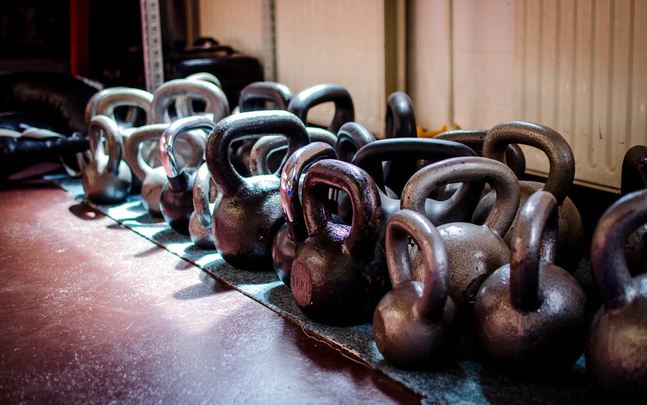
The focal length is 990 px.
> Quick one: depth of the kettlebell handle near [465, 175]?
1.56 m
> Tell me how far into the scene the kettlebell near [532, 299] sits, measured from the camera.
1.35 m
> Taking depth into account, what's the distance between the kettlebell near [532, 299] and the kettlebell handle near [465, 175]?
0.28 m
